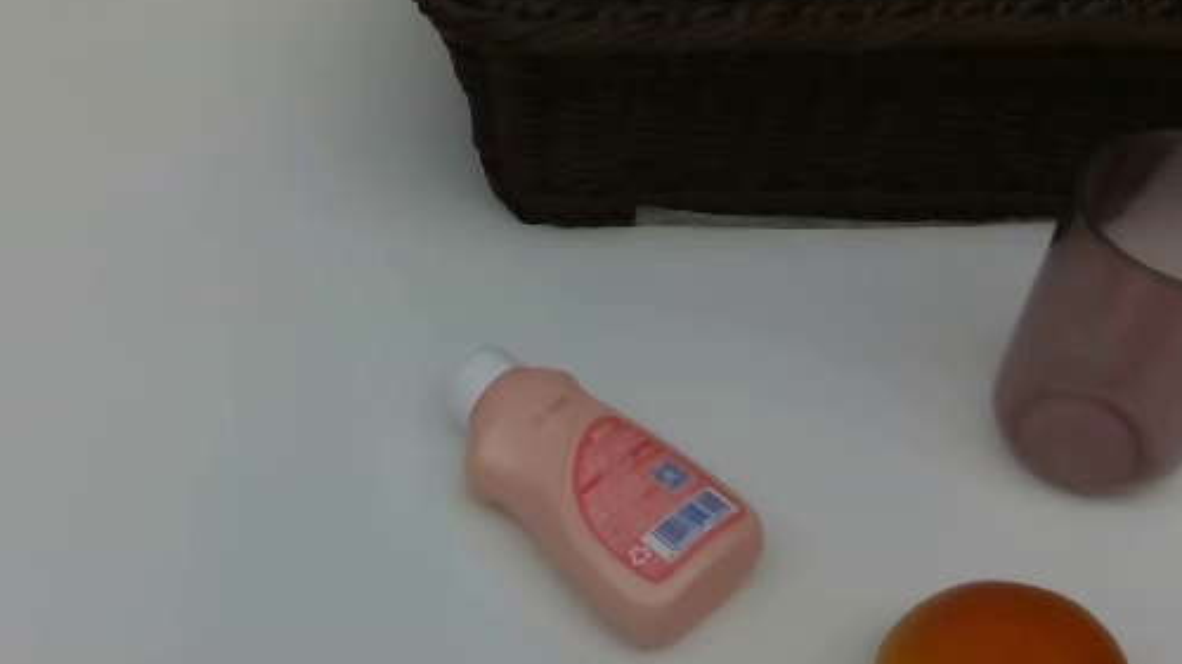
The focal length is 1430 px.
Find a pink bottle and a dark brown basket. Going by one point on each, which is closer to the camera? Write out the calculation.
Pink bottle: at (644, 530), depth ≈ 40.8 cm
Dark brown basket: at (802, 81), depth ≈ 46.6 cm
Depths: 40.8 < 46.6
Closer: pink bottle
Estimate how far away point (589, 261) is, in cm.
52.1
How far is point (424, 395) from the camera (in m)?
0.482
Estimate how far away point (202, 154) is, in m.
0.555
